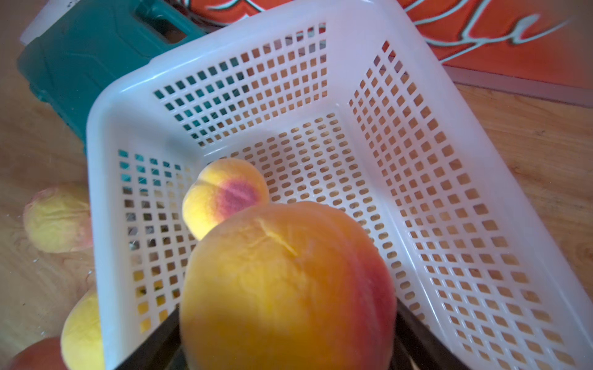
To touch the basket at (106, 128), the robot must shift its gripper 15.9cm to the left, 4.8cm up and 11.2cm forward.
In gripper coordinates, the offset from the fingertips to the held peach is 0.2cm to the left, 3.2cm up and 1.7cm back.
